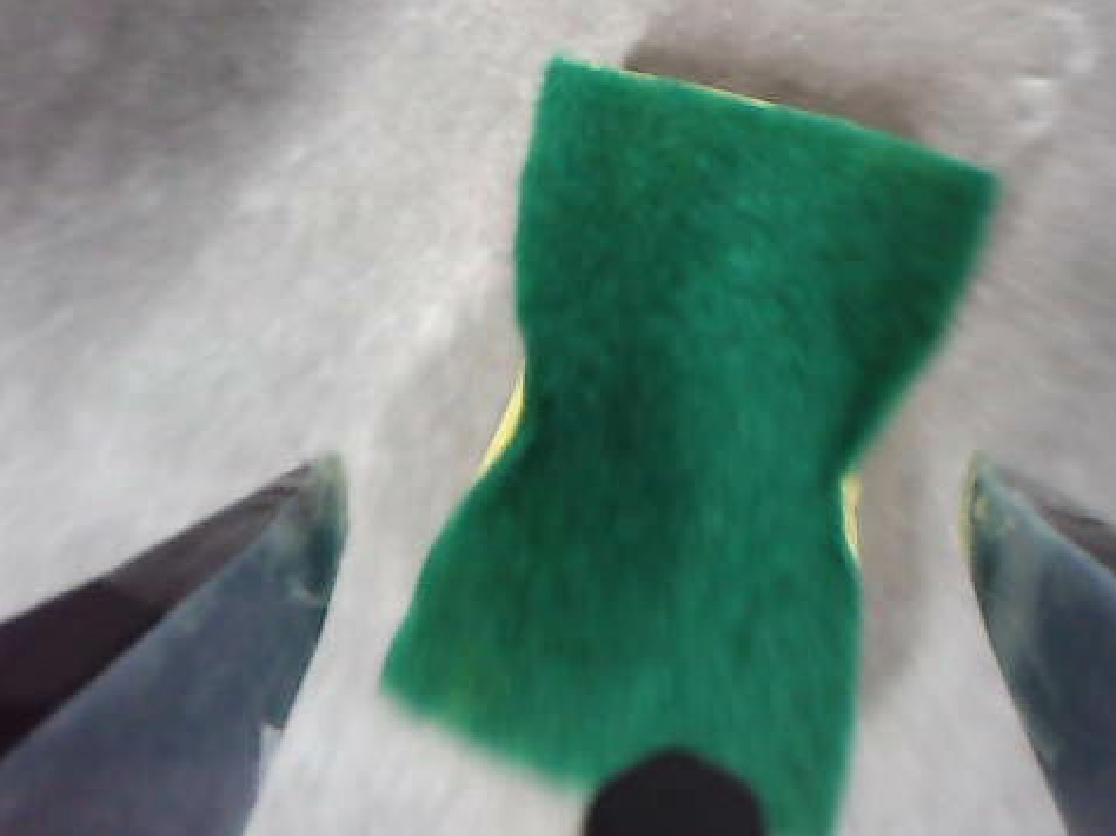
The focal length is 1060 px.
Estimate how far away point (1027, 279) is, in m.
0.180
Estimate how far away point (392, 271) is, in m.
0.189
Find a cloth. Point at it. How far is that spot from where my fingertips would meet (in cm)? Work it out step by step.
Where the fingertips would meet: at (655, 482), depth ≈ 13.4 cm
Cloth: at (700, 446), depth ≈ 14.9 cm
Ahead = object depth − fingertip depth = 14.9 − 13.4 = 1.5 cm
Right of the fingertips ≈ 0.6 cm
Down from the fingertips ≈ -0.2 cm
Distance = √(ahead² + right² + down²) = √(1.5² + 0.6² + (-0.2)²) = 1.6 cm
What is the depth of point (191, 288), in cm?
19.1
